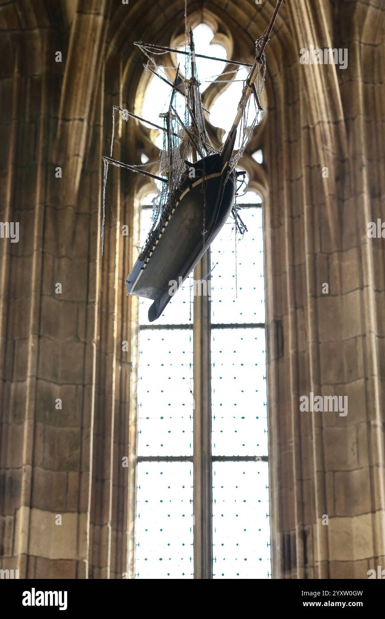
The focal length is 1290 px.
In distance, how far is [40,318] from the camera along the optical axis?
13242mm

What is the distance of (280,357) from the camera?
13.5 m

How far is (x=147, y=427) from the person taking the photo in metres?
13.6

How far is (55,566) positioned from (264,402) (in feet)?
9.38

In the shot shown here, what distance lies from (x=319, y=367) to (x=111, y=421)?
7.24ft

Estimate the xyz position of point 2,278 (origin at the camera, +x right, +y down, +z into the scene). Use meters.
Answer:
(-1.98, -0.32, 13.43)

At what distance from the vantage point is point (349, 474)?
1252 centimetres

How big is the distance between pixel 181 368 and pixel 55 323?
1.48 metres

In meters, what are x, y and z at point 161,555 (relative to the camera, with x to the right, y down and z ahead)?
(-0.32, 2.50, 13.08)

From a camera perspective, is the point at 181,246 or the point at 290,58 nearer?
the point at 181,246

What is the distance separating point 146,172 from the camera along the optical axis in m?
13.2

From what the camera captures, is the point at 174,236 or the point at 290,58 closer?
the point at 174,236

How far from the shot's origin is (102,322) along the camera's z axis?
538 inches

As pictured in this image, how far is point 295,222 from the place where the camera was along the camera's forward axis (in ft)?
45.5

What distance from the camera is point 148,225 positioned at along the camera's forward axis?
14.4 metres

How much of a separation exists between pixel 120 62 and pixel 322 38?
2.43 meters

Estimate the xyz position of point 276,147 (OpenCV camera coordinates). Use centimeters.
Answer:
(95, -183, 1452)

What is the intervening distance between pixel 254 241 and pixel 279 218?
38 cm

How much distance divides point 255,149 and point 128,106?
1.55m

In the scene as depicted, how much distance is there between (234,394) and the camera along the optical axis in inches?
539

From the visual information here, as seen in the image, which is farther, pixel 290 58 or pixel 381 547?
pixel 290 58
